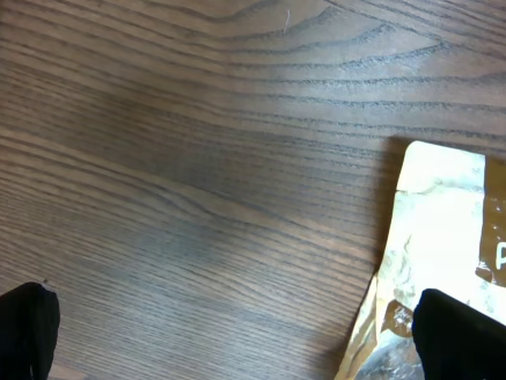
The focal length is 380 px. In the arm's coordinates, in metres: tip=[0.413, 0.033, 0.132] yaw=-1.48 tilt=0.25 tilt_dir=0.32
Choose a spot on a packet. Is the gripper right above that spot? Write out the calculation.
Packet: at (493, 236)
Going straight down, the gripper lands at: (244, 179)
Offset right in the image ≈ 0.134 m
Offset up in the image ≈ -0.020 m
Image right, in the arm's axes = (cos(yaw), sin(yaw)) = (cos(-1.48), sin(-1.48)) = (0.091, -0.996)
Image up, in the arm's axes = (-sin(yaw), cos(yaw)) = (0.996, 0.091)
Move = offset right · image right + offset up · image up = 0.134 · (0.091, -0.996) + (-0.020) · (0.996, 0.091) = (-0.008, -0.135) m
Goal = tip + move = (0.413, 0.033) + (-0.008, -0.135) = (0.405, -0.102) m
Distance to move = √((-0.008)² + (-0.135)²) = 0.135 m
Lined up (within 0.02 m)? 0.135 ≥ 0.02, so no
